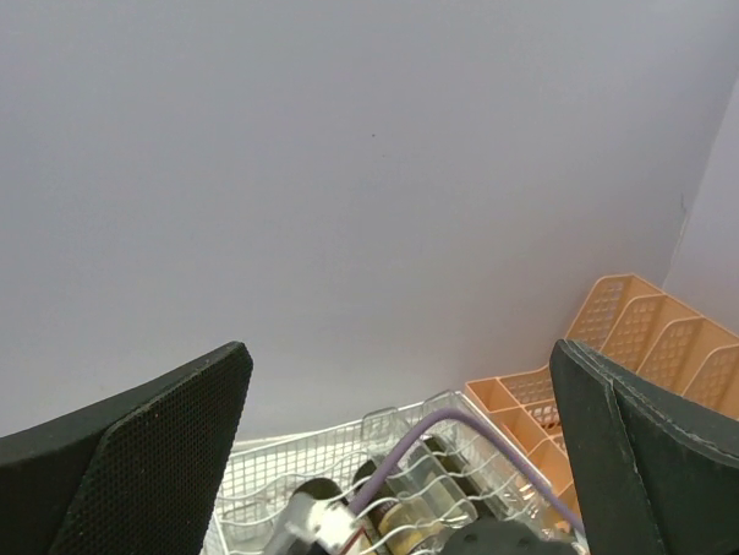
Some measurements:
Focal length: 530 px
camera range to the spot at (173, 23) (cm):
60.0
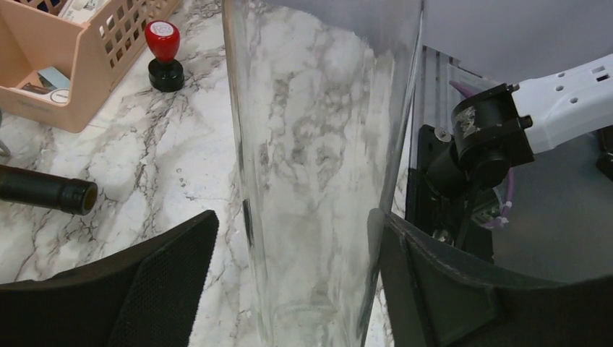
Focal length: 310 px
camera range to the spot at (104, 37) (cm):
32.3
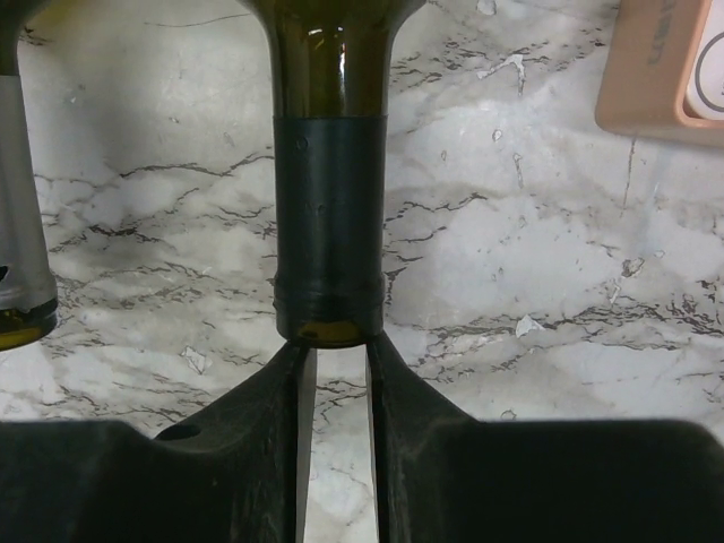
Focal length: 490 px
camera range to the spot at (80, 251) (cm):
17.1
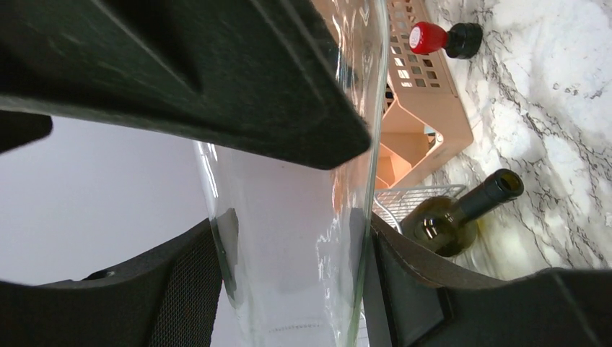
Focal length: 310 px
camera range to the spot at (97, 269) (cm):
56.4
